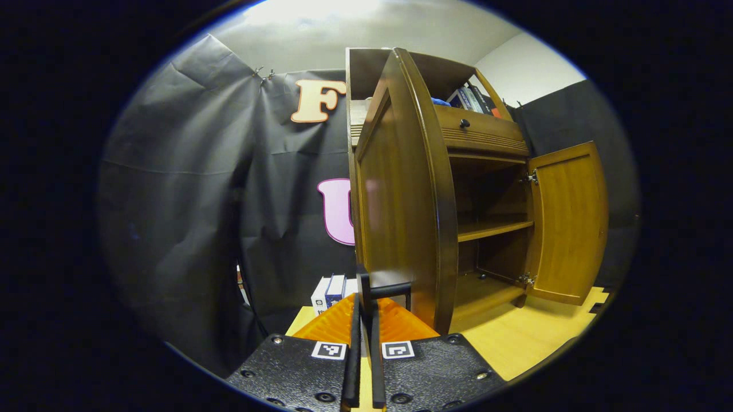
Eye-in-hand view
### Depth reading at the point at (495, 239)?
The point at (495, 239) sits about 60.0 centimetres away.

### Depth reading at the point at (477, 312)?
The point at (477, 312) sits about 39.6 centimetres away.

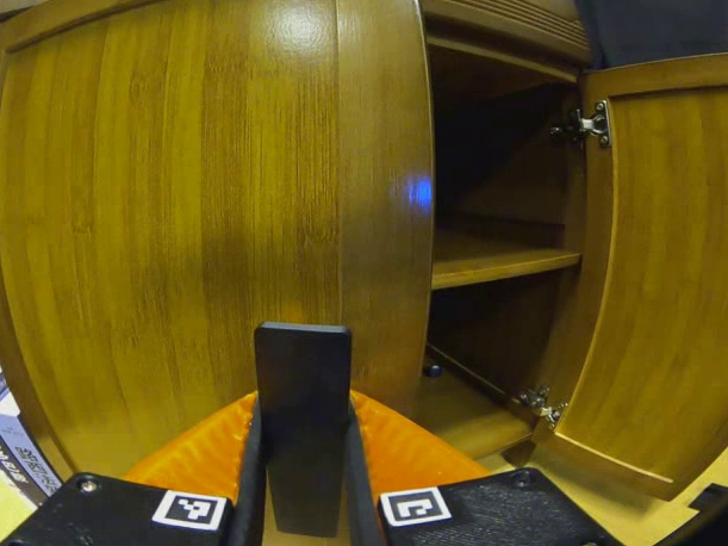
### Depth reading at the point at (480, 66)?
The point at (480, 66) sits about 29.1 centimetres away.

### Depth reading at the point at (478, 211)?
The point at (478, 211) sits about 53.4 centimetres away.

